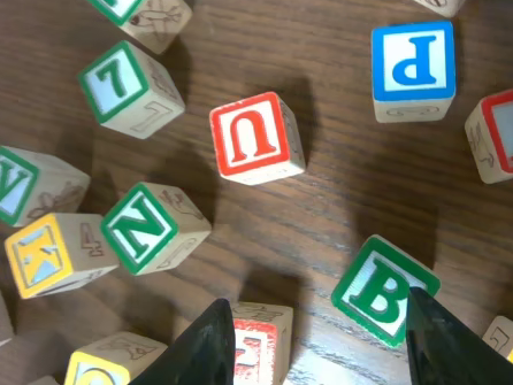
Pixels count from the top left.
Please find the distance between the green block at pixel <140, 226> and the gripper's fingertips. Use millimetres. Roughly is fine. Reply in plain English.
About 96 mm from the green block at pixel <140, 226>.

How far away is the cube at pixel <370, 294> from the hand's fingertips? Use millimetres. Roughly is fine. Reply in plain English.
Close to 45 mm.

